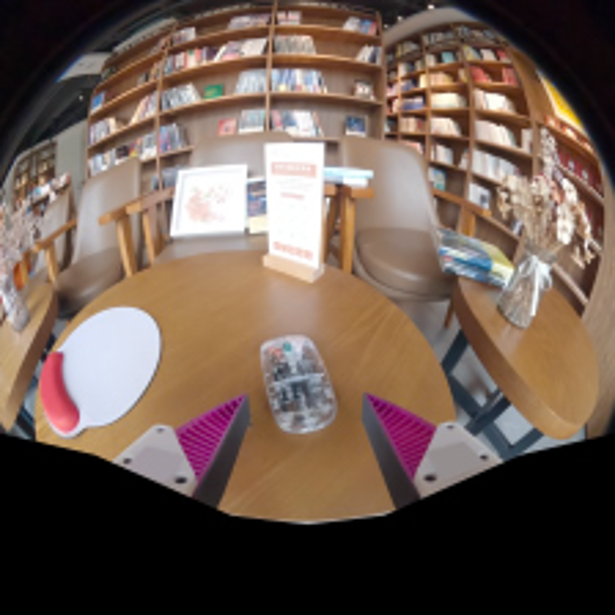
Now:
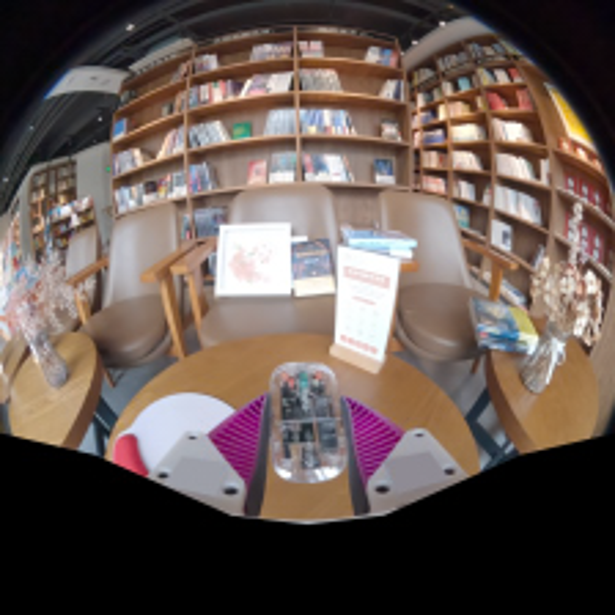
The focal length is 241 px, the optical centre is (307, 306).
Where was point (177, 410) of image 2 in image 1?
[102, 324]
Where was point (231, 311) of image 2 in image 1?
[183, 249]
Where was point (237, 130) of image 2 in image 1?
[209, 92]
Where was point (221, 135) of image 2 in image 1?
[192, 98]
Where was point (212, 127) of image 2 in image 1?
[185, 91]
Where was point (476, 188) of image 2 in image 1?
[454, 152]
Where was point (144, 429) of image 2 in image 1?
[71, 347]
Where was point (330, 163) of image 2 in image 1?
[300, 119]
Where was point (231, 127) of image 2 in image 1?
[204, 90]
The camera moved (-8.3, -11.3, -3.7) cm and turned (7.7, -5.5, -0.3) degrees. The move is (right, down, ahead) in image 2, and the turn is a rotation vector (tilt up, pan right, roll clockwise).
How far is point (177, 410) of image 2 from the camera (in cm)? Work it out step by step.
In image 1: (102, 324)
Lens distortion: too large to triangulate
Estimated depth ≈ 34.5 cm
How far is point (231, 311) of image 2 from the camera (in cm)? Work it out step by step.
In image 1: (183, 249)
Lens distortion: too large to triangulate
Estimated depth ≈ 82.5 cm
